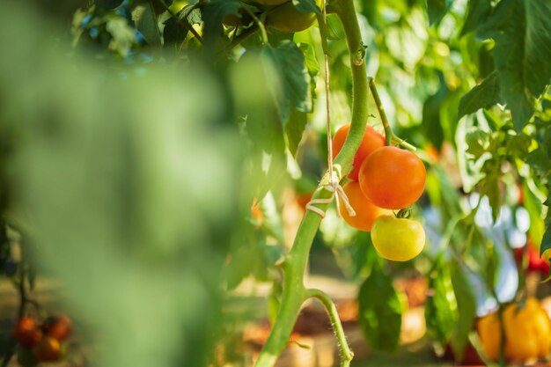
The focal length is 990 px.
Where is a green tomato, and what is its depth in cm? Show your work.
Position in the image: (398, 238)
Edge pixels: (371, 231), (423, 245)
Size in the image = sqrt((423 - 371)^2 + (245 - 231)^2) = 54 px
True size ≈ 5.0 cm
Depth = focal length * true size / size in the image = 990 * 5.0 / 54 = 91.7 cm
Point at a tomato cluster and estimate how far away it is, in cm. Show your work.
Position in the image: (384, 194)
Edge pixels: (366, 127), (405, 260)
Size in the image = sqrt((405 - 366)^2 + (260 - 127)^2) = 139 px
True size ≈ 13.1 cm
Depth = focal length * true size / size in the image = 990 * 13.1 / 139 = 93.3 cm
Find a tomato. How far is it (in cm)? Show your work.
Position in the image: (393, 178)
Edge pixels: (359, 173), (424, 182)
Size in the image = sqrt((424 - 359)^2 + (182 - 173)^2) = 66 px
True size ≈ 6.1 cm
Depth = focal length * true size / size in the image = 990 * 6.1 / 66 = 91.5 cm
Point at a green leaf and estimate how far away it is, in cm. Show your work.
Position in the image: (462, 308)
Edge pixels: (460, 359), (462, 266)
Size in the image = sqrt((462 - 460)^2 + (359 - 266)^2) = 93 px
True size ≈ 12.8 cm
Depth = focal length * true size / size in the image = 990 * 12.8 / 93 = 136.3 cm
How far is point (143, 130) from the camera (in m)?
0.487
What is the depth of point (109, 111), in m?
0.491
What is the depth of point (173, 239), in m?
0.482
